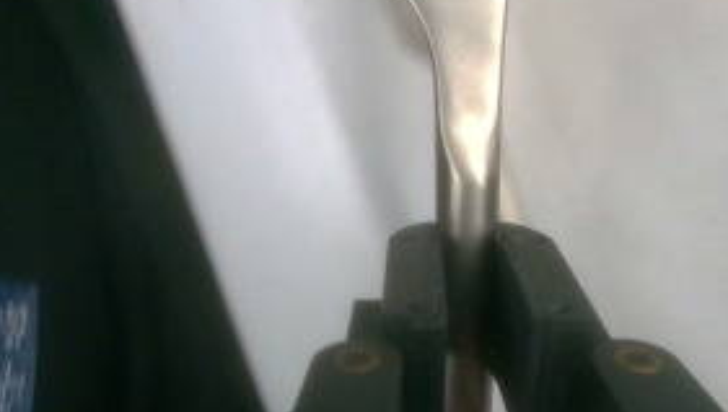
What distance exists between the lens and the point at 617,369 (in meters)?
0.06

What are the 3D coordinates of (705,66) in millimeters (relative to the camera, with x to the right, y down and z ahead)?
(94, -38, 147)

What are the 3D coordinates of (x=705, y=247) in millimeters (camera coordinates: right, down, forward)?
(90, 11, 140)

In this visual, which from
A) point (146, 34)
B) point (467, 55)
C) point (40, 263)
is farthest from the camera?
point (40, 263)

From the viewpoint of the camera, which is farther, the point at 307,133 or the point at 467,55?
the point at 307,133

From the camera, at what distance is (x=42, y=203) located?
0.641 ft

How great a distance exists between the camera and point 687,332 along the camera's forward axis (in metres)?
0.14

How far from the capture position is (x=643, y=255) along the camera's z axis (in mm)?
142

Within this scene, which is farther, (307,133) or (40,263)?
(40,263)

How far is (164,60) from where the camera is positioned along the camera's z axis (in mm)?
168

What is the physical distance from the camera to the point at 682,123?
146mm

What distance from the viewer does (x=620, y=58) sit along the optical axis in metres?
0.15

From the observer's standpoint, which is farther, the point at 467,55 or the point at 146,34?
the point at 146,34

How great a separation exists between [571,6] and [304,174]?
0.09 m

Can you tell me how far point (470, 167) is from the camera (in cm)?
9.0

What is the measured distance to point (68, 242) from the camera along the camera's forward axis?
0.20m

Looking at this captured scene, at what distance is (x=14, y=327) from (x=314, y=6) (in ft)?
0.45

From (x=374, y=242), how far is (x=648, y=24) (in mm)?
97

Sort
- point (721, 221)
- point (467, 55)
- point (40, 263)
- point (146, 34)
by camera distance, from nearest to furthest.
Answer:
point (467, 55) < point (721, 221) < point (146, 34) < point (40, 263)

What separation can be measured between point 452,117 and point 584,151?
0.07 m

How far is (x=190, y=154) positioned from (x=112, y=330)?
0.240 ft

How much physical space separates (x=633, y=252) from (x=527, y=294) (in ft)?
0.28

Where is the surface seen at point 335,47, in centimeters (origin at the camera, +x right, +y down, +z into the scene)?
(-0.7, -4.4, 16.1)
